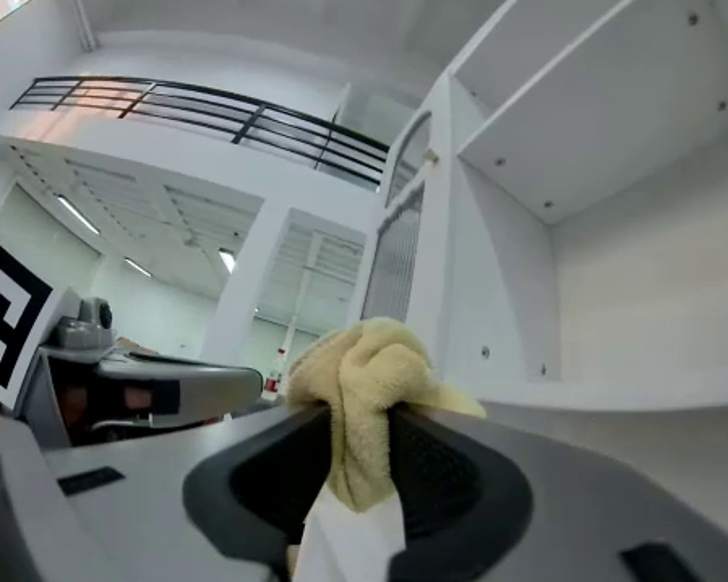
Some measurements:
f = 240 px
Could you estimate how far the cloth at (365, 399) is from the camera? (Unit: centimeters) The camera is 10.1 centimeters from the cloth at (365, 399).
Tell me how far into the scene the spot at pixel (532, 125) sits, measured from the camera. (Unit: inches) Looks like 9.4 inches.
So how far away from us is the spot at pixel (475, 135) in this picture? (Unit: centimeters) I'd estimate 28.2 centimeters.
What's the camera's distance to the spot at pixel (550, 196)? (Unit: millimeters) It's 329 millimeters away.
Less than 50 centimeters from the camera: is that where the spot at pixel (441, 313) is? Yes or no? Yes.
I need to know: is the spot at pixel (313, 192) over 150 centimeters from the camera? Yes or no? Yes.
